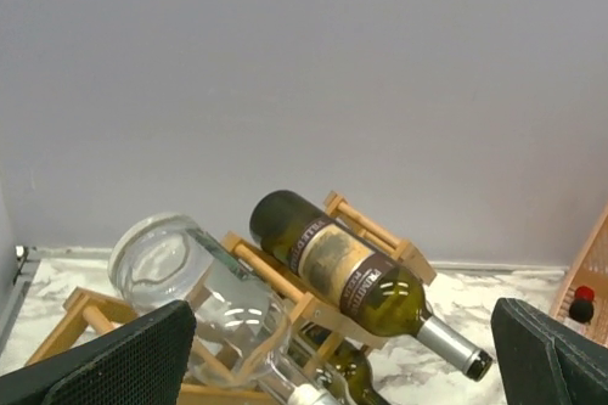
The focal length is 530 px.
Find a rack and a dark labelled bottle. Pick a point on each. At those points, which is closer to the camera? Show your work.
Rack: at (210, 404), depth: about 43.2 cm
Dark labelled bottle: at (376, 291), depth: about 49.8 cm
Depths: 43.2 < 49.8
Closer: rack
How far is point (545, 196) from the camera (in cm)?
96.2
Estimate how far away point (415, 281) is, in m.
0.519
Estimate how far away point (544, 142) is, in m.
0.888
